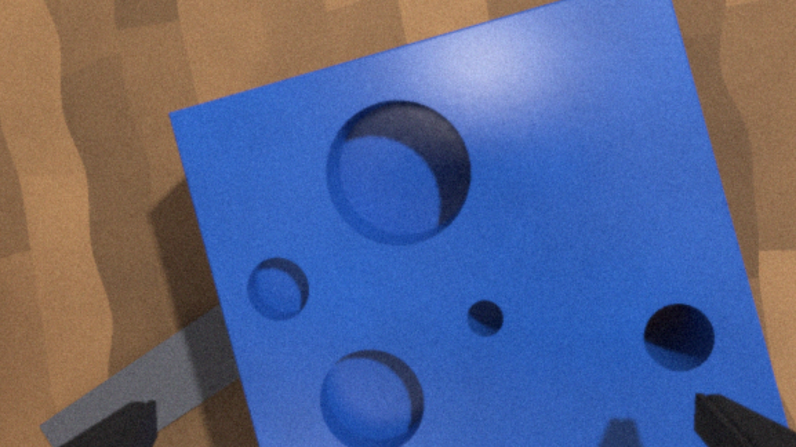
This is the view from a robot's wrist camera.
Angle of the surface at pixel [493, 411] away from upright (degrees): 90
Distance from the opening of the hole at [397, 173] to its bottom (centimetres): 2
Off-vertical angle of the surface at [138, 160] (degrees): 90
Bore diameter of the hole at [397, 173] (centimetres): 3
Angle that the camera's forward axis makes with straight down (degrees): 9
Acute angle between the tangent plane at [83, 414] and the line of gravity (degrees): 90
